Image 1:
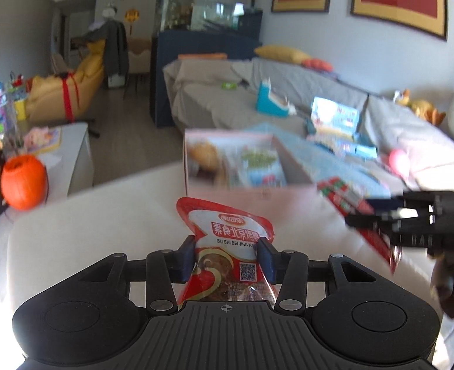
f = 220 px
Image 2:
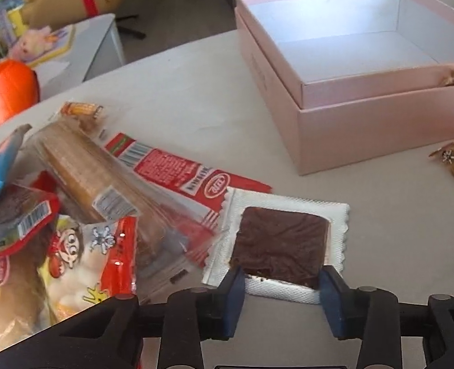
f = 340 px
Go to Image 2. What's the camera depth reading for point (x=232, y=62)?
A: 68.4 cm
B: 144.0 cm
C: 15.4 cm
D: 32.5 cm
D
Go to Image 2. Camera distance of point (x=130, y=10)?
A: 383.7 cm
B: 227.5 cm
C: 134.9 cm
B
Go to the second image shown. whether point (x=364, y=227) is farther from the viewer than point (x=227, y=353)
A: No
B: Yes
B
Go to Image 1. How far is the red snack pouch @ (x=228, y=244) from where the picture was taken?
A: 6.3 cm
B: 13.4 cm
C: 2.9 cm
B
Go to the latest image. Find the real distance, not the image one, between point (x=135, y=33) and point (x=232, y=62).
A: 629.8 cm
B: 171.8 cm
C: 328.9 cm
B
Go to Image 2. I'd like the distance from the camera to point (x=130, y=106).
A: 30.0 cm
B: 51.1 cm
A
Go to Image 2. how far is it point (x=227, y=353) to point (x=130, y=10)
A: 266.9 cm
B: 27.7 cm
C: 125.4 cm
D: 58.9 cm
A
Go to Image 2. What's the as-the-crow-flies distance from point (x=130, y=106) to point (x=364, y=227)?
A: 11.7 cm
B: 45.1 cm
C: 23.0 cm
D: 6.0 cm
C
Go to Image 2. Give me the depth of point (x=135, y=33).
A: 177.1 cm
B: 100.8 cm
A
